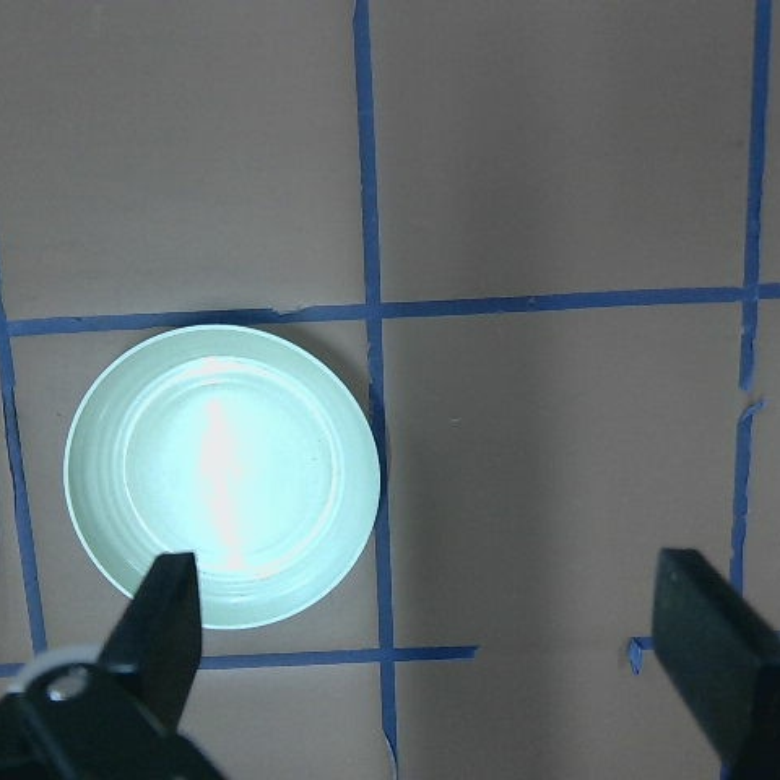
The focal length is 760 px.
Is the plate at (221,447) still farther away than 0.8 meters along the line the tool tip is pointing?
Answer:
no
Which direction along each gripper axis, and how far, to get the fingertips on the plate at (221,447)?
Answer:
left by 11.5 centimeters, down by 6.8 centimeters and forward by 32.3 centimeters
